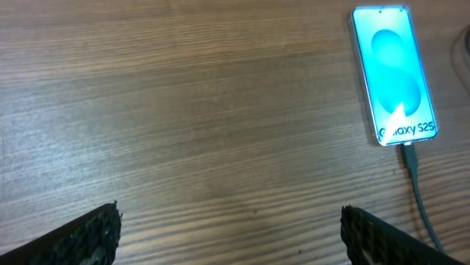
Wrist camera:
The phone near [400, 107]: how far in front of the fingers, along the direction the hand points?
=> 16.0cm
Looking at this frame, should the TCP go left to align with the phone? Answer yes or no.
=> no
